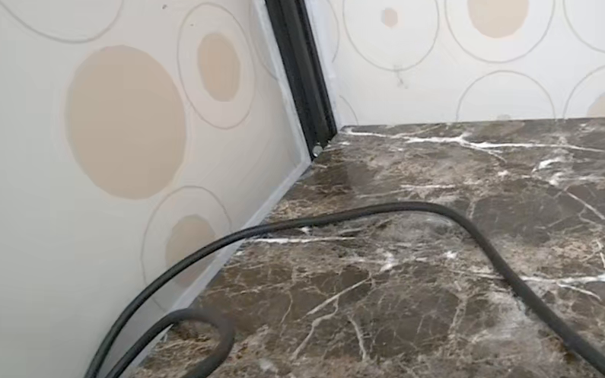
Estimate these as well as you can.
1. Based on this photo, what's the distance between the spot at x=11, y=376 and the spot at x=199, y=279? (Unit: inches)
Close to 4.7 inches.
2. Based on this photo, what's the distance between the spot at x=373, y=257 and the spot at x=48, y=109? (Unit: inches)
Close to 8.8 inches.
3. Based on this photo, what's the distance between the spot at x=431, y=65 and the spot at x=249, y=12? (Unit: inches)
Close to 7.4 inches.
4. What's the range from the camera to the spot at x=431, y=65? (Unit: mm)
526 millimetres from the camera.
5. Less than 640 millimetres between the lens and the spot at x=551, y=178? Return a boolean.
true
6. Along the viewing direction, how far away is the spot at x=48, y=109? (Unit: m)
Close to 0.362 metres.
